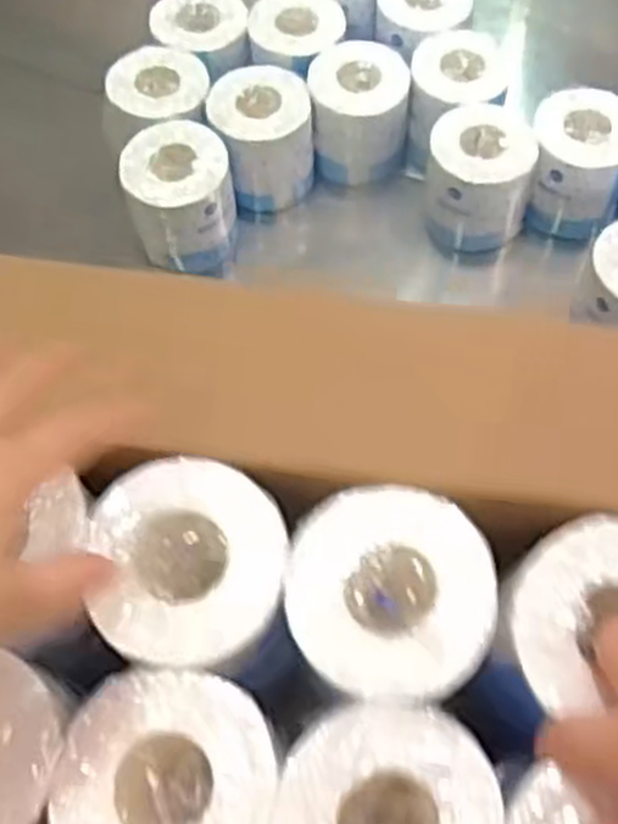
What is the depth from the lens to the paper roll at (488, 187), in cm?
93.1
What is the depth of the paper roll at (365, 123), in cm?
98.1
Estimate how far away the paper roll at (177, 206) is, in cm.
91.3
